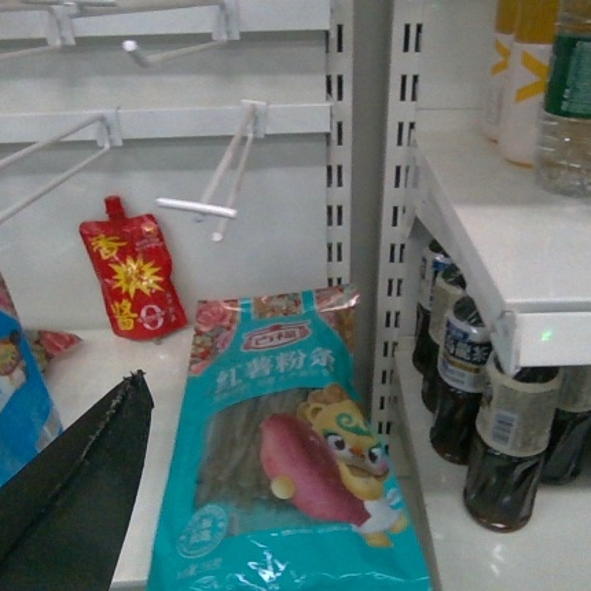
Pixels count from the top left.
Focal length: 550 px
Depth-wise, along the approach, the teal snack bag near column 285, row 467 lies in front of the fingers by 226 mm.
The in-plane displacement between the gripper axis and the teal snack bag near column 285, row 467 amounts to 38 mm left and 287 mm down.
